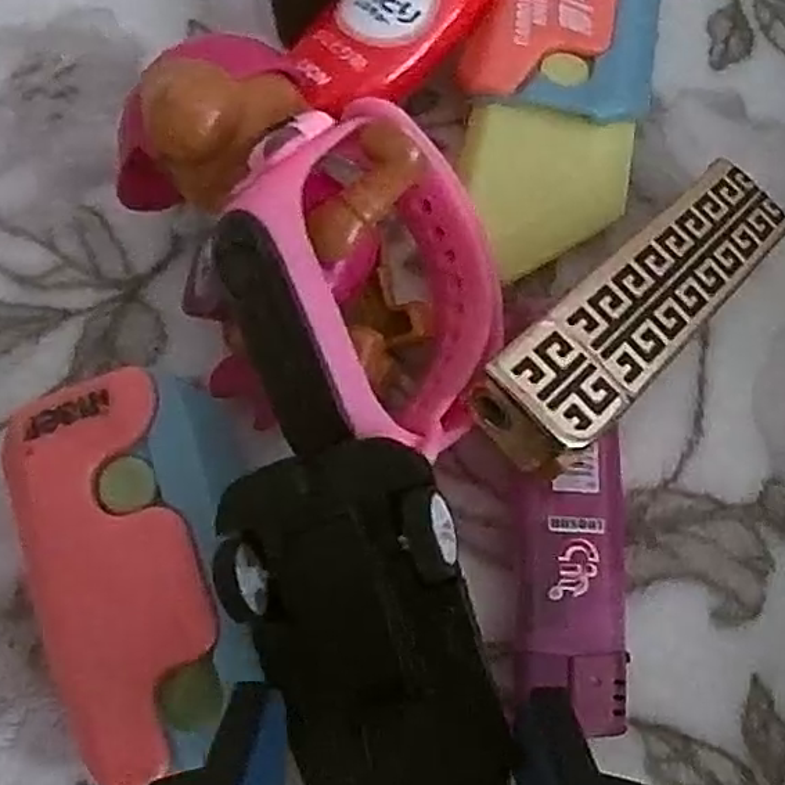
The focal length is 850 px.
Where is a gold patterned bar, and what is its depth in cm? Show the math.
Position in the image: (632, 326)
Edge pixels: (606, 261), (684, 345)
Size in pixels = √((684 − 606)² + (345 − 261)²) = 115 px
Real size ≈ 2.0 cm
Depth = focal length × real size / size in pixels = 850 × 2.0 / 115 = 14.8 cm
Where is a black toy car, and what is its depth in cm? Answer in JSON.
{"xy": [377, 655], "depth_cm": 11.7}
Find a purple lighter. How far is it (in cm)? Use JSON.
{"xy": [566, 598], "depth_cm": 13.7}
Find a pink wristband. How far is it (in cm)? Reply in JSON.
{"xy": [363, 283], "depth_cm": 14.9}
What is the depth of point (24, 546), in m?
0.14
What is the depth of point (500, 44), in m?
0.16
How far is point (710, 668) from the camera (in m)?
0.14
